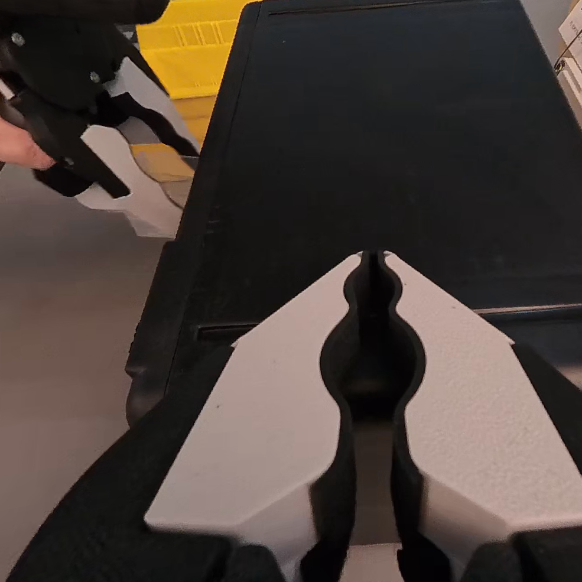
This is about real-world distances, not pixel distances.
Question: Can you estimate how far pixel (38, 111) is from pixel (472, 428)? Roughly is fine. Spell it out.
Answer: twenty-eight centimetres

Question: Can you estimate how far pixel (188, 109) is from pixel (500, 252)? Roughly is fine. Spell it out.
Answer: thirty-nine centimetres

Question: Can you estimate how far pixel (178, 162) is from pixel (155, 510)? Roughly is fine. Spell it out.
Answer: forty-four centimetres

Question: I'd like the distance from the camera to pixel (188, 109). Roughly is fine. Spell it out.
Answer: forty-seven centimetres

